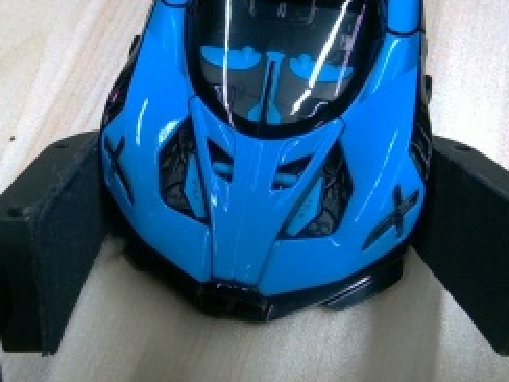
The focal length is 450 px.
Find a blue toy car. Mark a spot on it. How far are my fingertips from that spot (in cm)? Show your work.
Where the fingertips would meet: pixel (253, 161), depth ≈ 11.4 cm
Blue toy car: pixel (265, 126), depth ≈ 8.3 cm
Forward = object depth - fingertip depth = 8.3 - 11.4 = -3.1 cm
Right of the fingertips ≈ 0.0 cm
Down from the fingertips ≈ -0.8 cm
Total distance = √(forward² + right² + down²) = √((-3.1)² + 0.0² + (-0.8)²) = 3.2 cm
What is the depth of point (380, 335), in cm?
9.5
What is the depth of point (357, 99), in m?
0.08
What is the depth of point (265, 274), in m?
0.08
